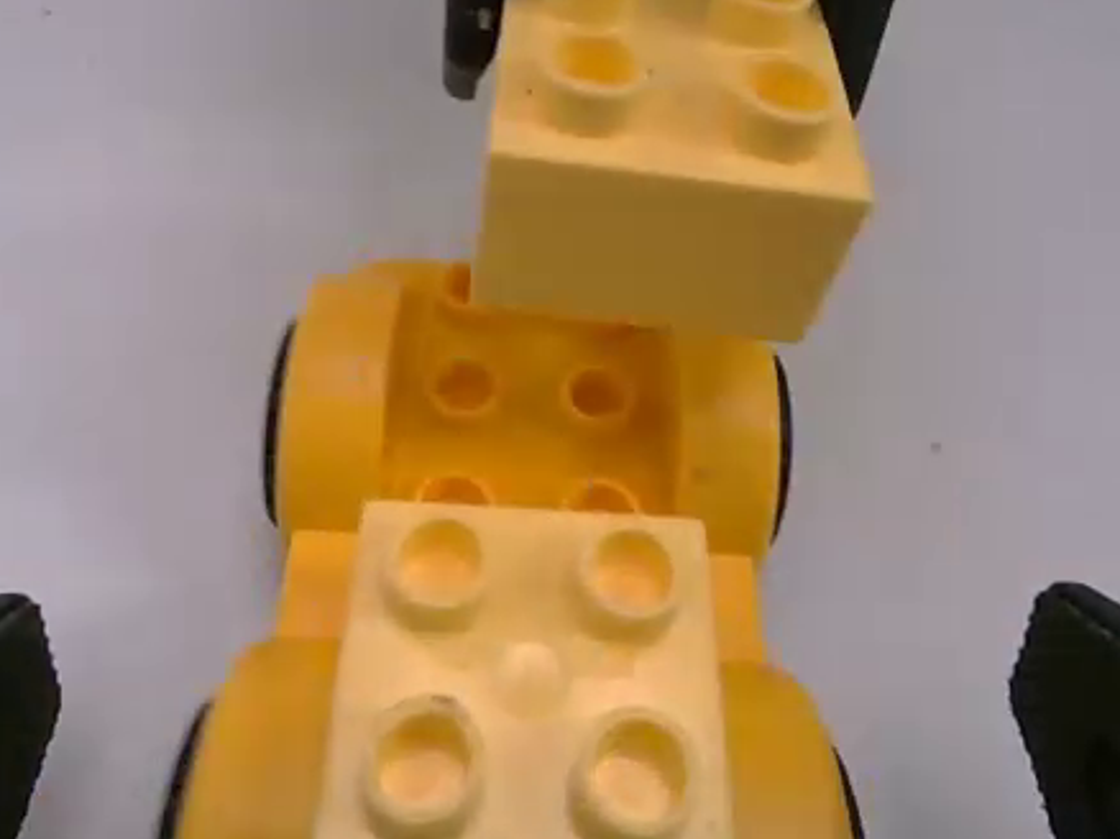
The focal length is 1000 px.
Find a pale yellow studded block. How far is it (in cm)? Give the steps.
Pixel: (530, 740)
Opposite edges: (336, 694), (719, 694)
Size in pixels = 719 - 336 = 383 px
True size: about 3.1 cm
Depth = focal length * true size / size in pixels = 1000 * 3.1 / 383 = 8.1 cm
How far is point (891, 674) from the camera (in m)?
0.12
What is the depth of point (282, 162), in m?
0.18
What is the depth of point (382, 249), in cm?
16.8
